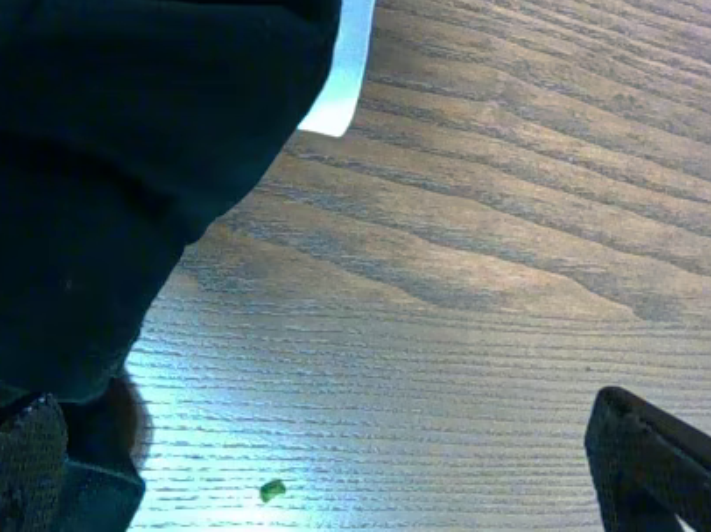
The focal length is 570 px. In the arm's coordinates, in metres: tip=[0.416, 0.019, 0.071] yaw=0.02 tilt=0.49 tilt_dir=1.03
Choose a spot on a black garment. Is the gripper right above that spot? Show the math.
Black garment: at (39, 65)
Going straight down, the gripper lands at: (237, 315)
Offset right in the picture: about -0.047 m
Offset up in the picture: about 0.063 m
Picture right, in the arm's axes = (cos(yaw), sin(yaw)) = (cos(0.02), sin(0.02)) = (1.000, 0.020)
Picture up, in the arm's axes = (-sin(yaw), cos(yaw)) = (-0.020, 1.000)
Move = offset right * picture right + offset up * picture up = -0.047 * (1.000, 0.020) + 0.063 * (-0.020, 1.000) = (-0.048, 0.062) m
Goal = tip + move = (0.416, 0.019) + (-0.048, 0.062) = (0.368, 0.081) m
Length of the move = sqrt((-0.048)^2 + 0.062^2) = 0.078 m
Lined up (within 0.02 m)? 0.078 >= 0.02, so no
